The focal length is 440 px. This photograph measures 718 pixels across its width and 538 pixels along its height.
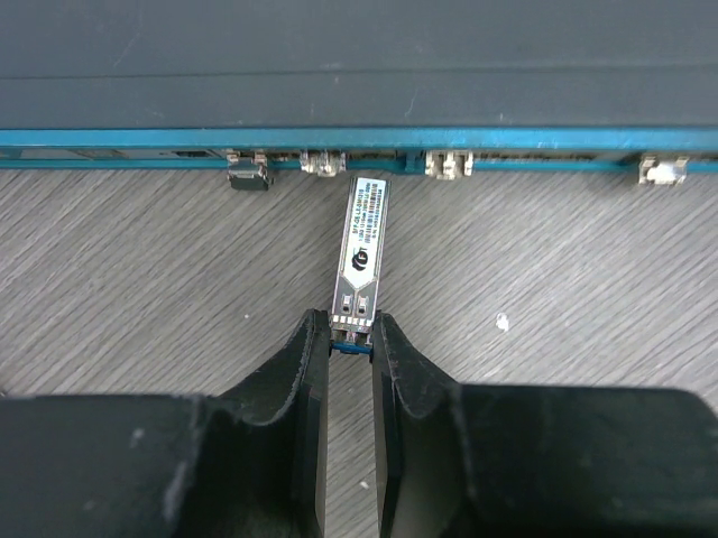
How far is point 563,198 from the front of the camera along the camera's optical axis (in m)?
0.160

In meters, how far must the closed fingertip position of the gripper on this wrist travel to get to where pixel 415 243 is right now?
0.040

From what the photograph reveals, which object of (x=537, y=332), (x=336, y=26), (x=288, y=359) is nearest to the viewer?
(x=288, y=359)

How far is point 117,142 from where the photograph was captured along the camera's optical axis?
0.129m

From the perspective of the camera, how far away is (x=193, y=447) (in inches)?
1.26

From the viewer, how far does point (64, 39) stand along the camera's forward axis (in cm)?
13.1

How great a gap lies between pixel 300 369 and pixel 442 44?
9.5 centimetres

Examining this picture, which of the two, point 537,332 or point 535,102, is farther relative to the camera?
point 537,332

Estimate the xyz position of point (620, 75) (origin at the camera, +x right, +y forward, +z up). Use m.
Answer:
(0.070, 0.117, 0.053)

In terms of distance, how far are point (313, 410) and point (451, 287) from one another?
9.5 cm

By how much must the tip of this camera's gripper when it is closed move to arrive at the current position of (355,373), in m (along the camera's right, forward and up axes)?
(0.001, 0.017, -0.020)

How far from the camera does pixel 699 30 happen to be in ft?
0.380

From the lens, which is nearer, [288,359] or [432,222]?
[288,359]

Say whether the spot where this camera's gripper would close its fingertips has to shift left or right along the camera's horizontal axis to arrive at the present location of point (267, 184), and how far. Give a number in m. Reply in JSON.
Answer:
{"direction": "left", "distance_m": 0.029}

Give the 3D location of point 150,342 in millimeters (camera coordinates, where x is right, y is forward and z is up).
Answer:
(-83, 173, -28)

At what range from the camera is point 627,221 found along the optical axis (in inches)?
6.22

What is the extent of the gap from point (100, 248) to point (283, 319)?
8.0 centimetres

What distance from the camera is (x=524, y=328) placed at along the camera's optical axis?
0.528 ft

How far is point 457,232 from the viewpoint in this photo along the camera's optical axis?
0.163 m

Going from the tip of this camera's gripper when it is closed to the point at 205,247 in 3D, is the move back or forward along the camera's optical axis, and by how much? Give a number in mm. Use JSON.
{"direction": "forward", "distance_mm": 22}

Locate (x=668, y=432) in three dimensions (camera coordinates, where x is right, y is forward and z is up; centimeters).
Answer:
(2.3, 3.3, -1.2)

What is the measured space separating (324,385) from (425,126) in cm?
7.4

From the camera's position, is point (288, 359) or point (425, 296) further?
point (425, 296)

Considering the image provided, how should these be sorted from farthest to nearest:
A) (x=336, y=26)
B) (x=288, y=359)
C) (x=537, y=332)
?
(x=537, y=332), (x=336, y=26), (x=288, y=359)

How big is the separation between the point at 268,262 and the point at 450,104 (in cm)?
8.8

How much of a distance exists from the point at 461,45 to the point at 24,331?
0.195 metres

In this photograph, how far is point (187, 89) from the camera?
128 mm
